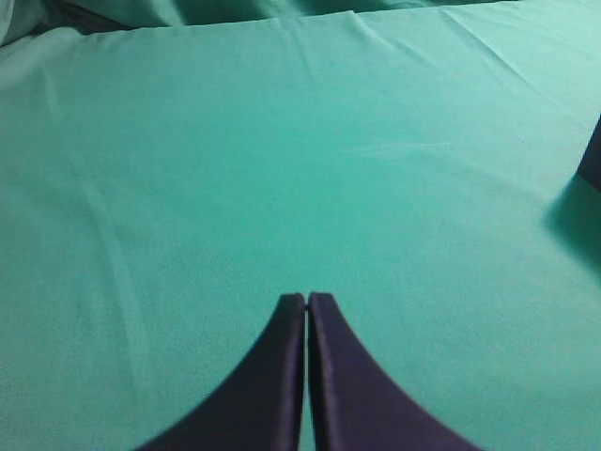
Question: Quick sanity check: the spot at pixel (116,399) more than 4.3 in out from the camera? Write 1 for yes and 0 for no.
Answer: 1

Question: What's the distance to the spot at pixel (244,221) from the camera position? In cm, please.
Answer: 33.2 cm

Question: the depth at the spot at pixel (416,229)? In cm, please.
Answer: 32.0 cm

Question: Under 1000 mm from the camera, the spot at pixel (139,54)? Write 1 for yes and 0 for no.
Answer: 1

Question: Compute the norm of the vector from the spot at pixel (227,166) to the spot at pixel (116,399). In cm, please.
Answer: 19.6 cm

